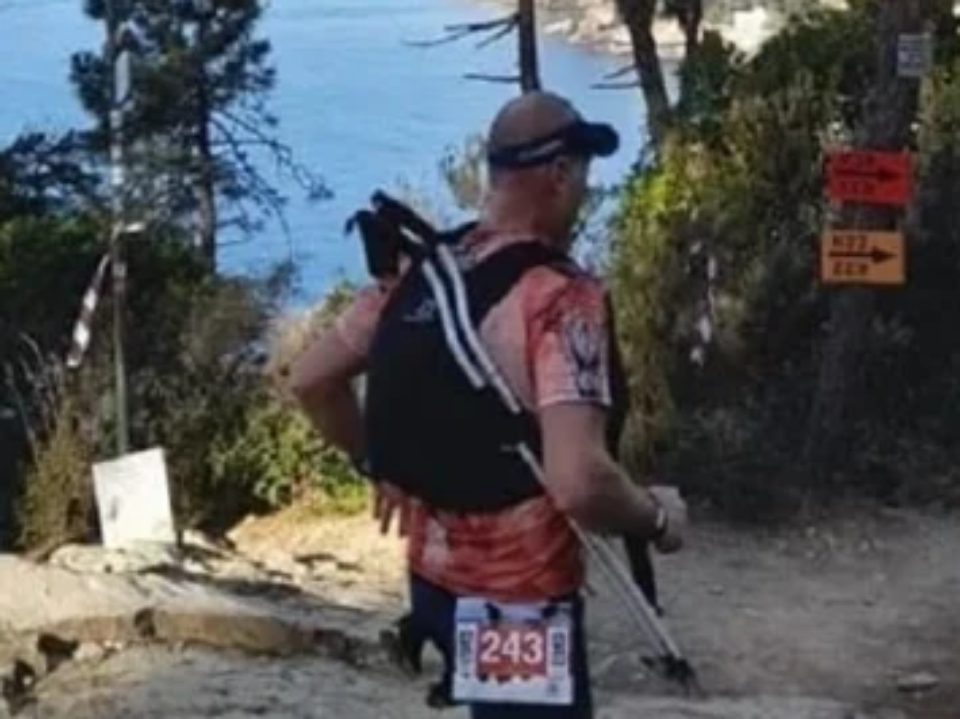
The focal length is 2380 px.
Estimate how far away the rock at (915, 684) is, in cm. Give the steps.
Edge pixels: (895, 686), (939, 680)
Real span ≈ 13.9 cm
Apparent span = sqrt((939 - 895)^2 + (686 - 680)^2) = 44 px
Depth = focal length * real span / apparent span = 2380 * 13.9 / 44 = 751.9 cm
